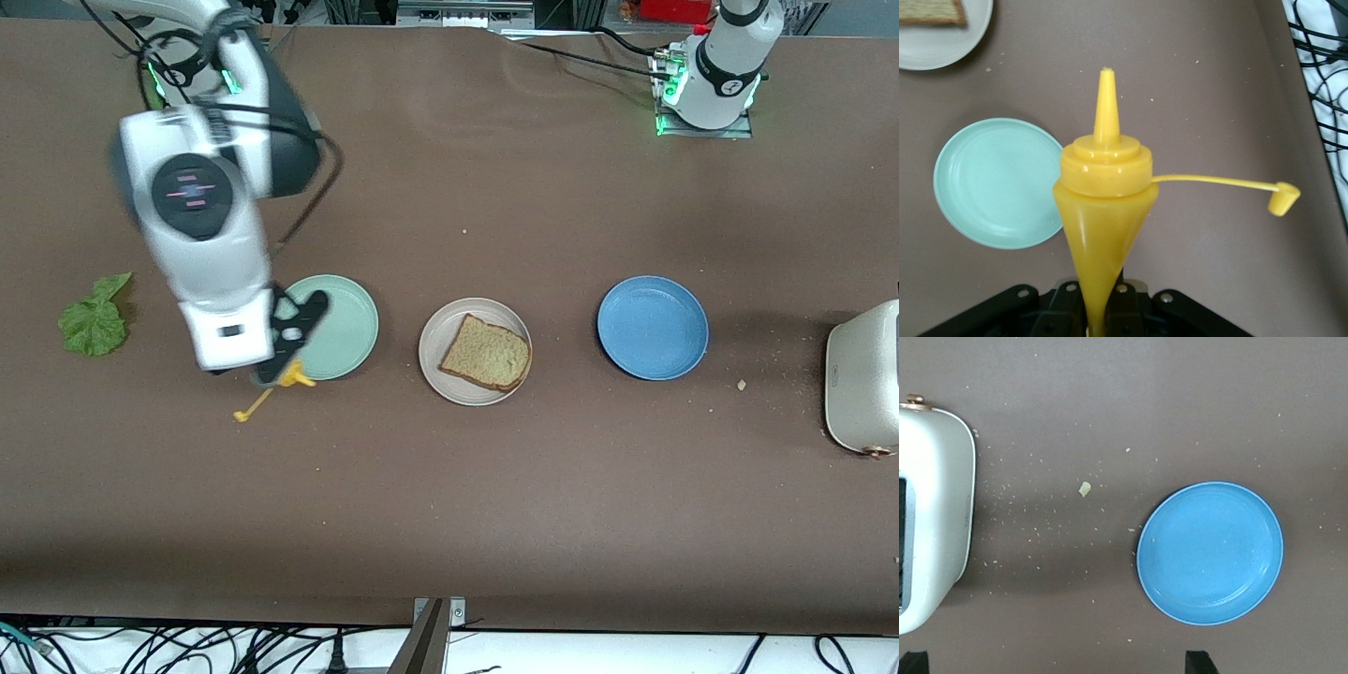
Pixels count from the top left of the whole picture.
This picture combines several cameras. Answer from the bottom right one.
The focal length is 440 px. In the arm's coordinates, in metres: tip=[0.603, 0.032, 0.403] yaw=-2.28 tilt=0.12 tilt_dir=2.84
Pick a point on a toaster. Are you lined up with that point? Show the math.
Toaster: pixel (927, 504)
Spot straight below the gripper: (1062, 482)
Gap right in the picture ≈ -0.124 m
Gap up in the picture ≈ 0.009 m (as if seen from straight overhead; perspective puts the point's pixel below the landing spot)
Picture right, in the arm's axes = (cos(yaw), sin(yaw)) = (cos(-2.28), sin(-2.28)) = (-0.651, -0.759)
Picture up, in the arm's axes = (-sin(yaw), cos(yaw)) = (0.759, -0.651)
Move = gap right × picture right + gap up × picture up = -0.124 × (-0.651, -0.759) + 0.009 × (0.759, -0.651) = (0.088, 0.088) m
Goal = tip + move = (0.603, 0.032) + (0.088, 0.088) = (0.691, 0.120) m
Length of the move = √(0.088² + 0.088²) = 0.124 m
Lined up (within 0.02 m)? 0.124 ≥ 0.02, so no
